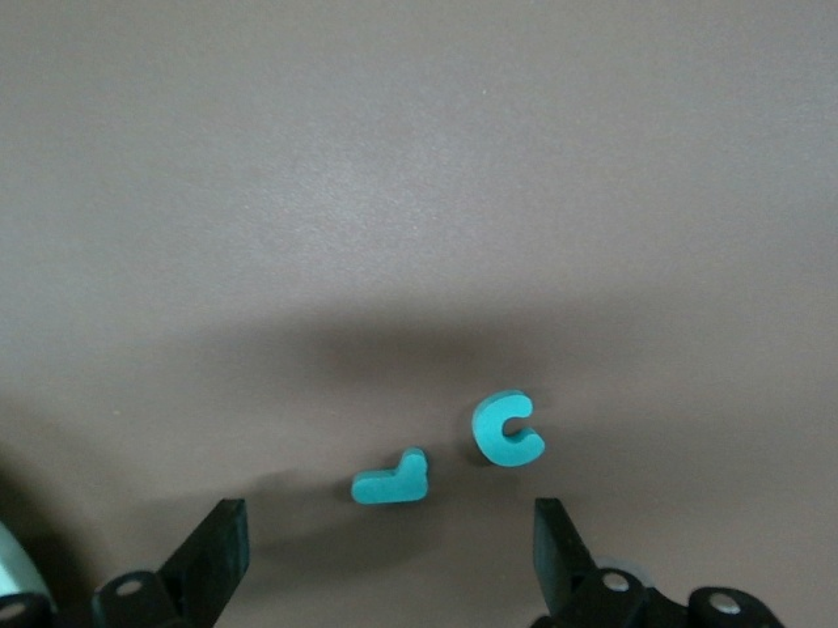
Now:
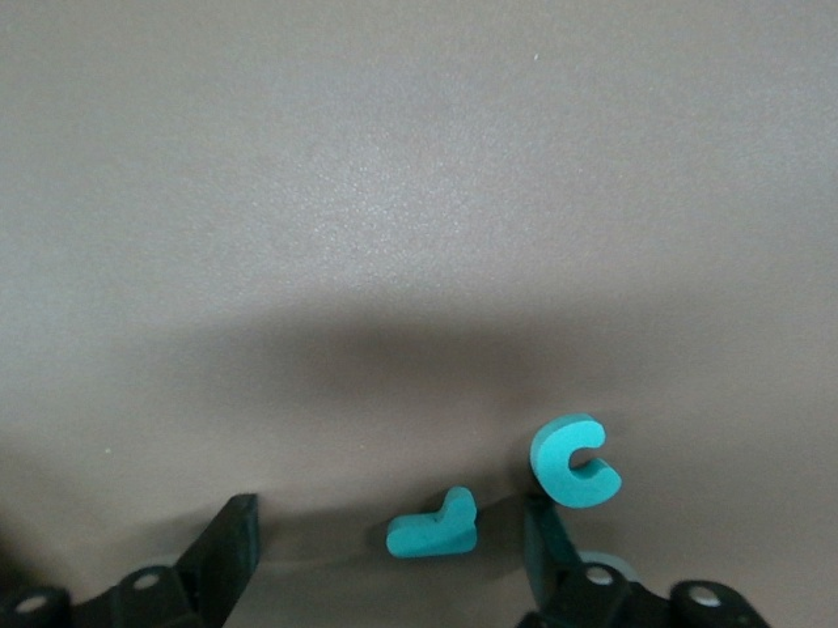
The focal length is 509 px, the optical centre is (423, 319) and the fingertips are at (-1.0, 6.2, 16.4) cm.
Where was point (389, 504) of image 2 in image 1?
[353, 460]
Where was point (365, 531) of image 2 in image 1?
[334, 483]
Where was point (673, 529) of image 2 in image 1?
[588, 486]
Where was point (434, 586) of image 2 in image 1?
[391, 524]
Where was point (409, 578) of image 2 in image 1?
[370, 517]
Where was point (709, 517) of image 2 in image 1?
[619, 476]
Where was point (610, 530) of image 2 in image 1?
[534, 484]
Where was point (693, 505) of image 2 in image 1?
[605, 466]
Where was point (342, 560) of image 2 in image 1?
[314, 507]
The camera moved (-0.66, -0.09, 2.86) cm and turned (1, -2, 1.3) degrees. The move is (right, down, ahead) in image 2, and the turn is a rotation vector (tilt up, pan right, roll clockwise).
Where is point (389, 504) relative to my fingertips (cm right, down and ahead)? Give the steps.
In image 1: (353, 460)
Lens distortion: small
With the camera's turn undone = (353, 460) rotated by (-1, 2, -1.3) degrees = (374, 470)
Disparity in y = 470 - 504 = -34 px
Pixels from centre = 470 - 319 = 151 px
Depth = (focal length * move down - pixels from centre * move ahead) / disparity = (509 * (-0.09) - 151 * 2.86) / (-34) = (-45.81 - 431.86) / (-34) = -477.67 / (-34) = 14.0 cm
Right of the camera = (x - centre x) * depth / focal length = (389 - 423) * 14.0 / 509 = -0.9 cm
Down from the camera = (y - centre y) * depth / focal length = (504 - 319) * 14.0 / 509 = 5.1 cm
From the fingertips = (right, down, depth) - fingertips = (-0.9, 5.1, 14.0) - (-1.0, 6.2, 16.4) = (0.1, -1.1, -2.4) cm
Between the fingers? maybe
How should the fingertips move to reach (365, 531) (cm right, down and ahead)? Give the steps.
In image 1: (334, 483)
Lens distortion: small
With the camera's turn undone = (334, 483) rotated by (-1, 2, -1.3) degrees = (356, 494)
Disparity in y = 494 - 531 = -37 px
Pixels from centre = 494 - 319 = 175 px
Depth = (focal length * move down - pixels from centre * move ahead) / disparity = (509 * (-0.09) - 175 * 2.86) / (-37) = (-45.81 - 500.5) / (-37) = -546.31 / (-37) = 14.8 cm
Right of the camera = (x - centre x) * depth / focal length = (365 - 423) * 14.8 / 509 = -1.7 cm
Down from the camera = (y - centre y) * depth / focal length = (531 - 319) * 14.8 / 509 = 6.2 cm
From the fingertips = (right, down, depth) - fingertips = (-1.7, 6.2, 14.8) - (-1.0, 6.2, 16.4) = (-0.7, 0.0, -1.6) cm
Between the fingers? yes
